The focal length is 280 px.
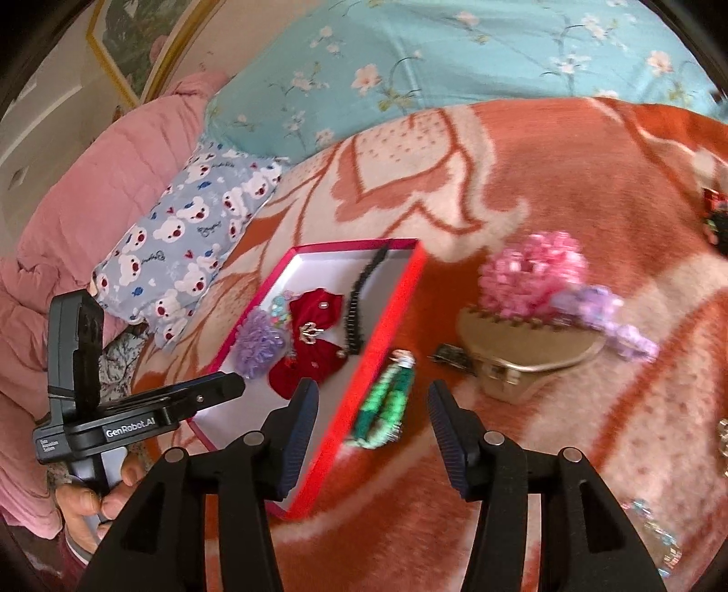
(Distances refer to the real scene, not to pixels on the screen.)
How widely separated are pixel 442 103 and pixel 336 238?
0.320m

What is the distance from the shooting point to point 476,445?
7.2 cm

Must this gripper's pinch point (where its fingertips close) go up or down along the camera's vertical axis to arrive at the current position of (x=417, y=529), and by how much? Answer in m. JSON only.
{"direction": "down", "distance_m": 0.091}

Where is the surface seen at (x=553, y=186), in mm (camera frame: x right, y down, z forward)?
(214, -147, 250)

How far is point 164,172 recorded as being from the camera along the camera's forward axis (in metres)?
0.527

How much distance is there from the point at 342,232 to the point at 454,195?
0.563ft

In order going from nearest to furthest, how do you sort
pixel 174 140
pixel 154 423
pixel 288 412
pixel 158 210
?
pixel 288 412 < pixel 154 423 < pixel 158 210 < pixel 174 140

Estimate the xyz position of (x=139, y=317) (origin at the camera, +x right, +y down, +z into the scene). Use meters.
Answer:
(-0.506, 0.011, 0.468)

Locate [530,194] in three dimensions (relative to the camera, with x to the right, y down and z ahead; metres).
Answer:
(0.189, -0.139, 0.270)

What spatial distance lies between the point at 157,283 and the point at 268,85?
498 mm

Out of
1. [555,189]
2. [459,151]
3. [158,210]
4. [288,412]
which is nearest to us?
[288,412]

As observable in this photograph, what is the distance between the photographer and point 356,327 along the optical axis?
0.876ft

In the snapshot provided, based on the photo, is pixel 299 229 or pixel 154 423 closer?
pixel 154 423

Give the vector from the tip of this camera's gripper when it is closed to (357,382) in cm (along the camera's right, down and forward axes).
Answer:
(-1.0, 1.8, 8.5)

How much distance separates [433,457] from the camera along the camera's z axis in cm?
16.3

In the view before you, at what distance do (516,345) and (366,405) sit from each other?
0.124 meters

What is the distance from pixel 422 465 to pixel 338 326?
16.6 cm

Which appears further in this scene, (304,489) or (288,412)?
(304,489)

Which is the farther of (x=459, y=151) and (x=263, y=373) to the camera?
(x=459, y=151)

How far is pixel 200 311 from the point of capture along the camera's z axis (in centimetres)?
50.7

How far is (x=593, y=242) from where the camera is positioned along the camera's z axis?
18.9 cm

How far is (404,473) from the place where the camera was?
169 millimetres

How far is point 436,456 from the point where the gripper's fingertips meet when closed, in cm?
7.9

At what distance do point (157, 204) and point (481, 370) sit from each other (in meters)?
0.718

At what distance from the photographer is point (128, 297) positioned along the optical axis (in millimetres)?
441

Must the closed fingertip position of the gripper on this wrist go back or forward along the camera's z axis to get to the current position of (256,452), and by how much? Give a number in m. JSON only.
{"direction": "back", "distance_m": 0.061}

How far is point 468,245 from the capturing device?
0.966 feet
